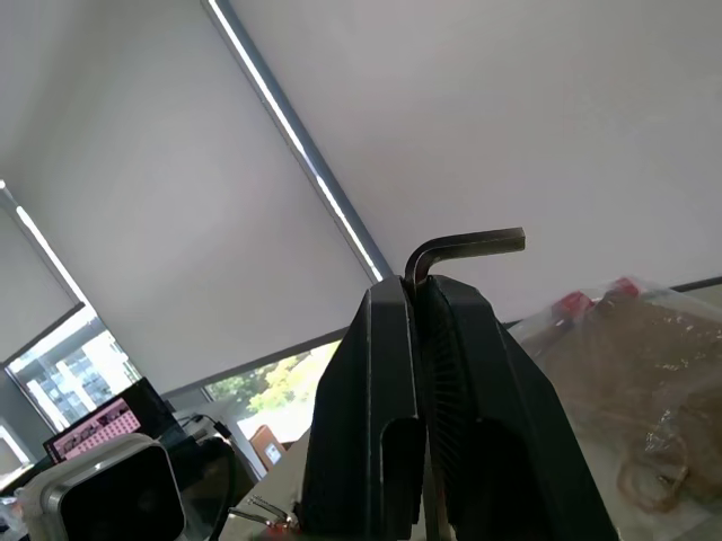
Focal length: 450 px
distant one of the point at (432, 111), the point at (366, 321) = The point at (432, 111).
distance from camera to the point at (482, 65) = 65.4 centimeters.
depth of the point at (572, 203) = 68.5 centimeters.
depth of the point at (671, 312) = 40.9 centimeters.
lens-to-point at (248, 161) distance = 99.2 centimeters.
